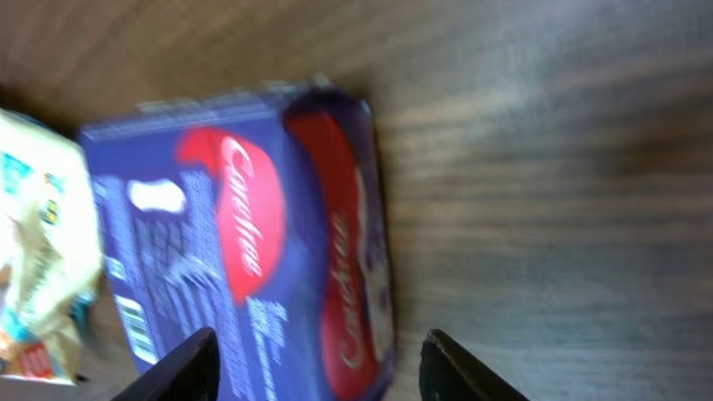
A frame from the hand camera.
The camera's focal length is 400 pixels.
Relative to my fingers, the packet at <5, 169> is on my left.
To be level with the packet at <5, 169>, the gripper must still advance 16.6 cm.
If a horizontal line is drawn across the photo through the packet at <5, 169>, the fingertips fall below it.
